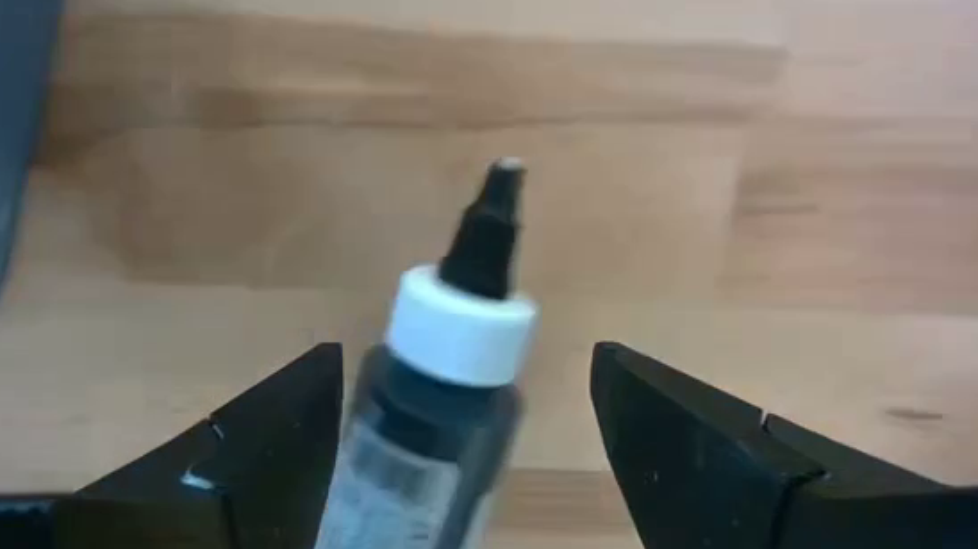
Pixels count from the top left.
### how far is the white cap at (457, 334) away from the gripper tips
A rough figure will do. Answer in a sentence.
The Euclidean distance from the gripper fingertips to the white cap at (457, 334) is 1 cm.

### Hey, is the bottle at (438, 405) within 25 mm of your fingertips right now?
yes

